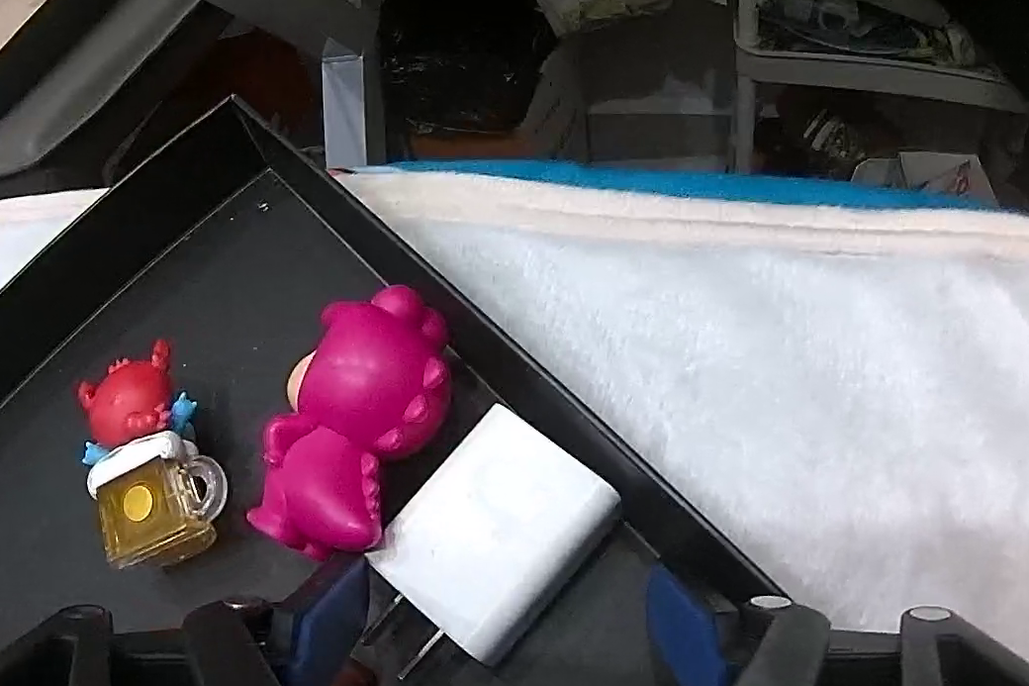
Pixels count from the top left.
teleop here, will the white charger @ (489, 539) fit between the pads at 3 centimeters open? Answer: No
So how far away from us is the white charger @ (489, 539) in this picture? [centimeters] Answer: 15
